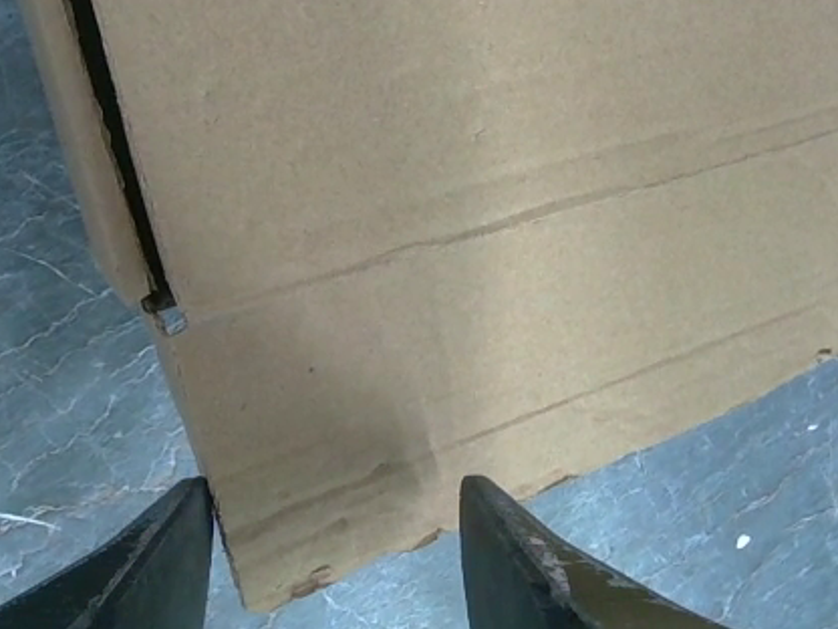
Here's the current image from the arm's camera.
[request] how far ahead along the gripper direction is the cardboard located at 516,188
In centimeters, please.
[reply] 3.5 centimeters
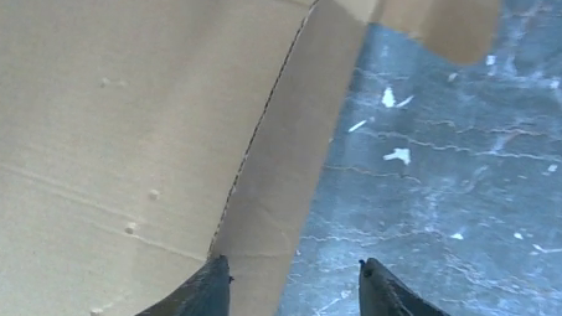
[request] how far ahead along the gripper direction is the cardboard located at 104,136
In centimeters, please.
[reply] 6.9 centimeters
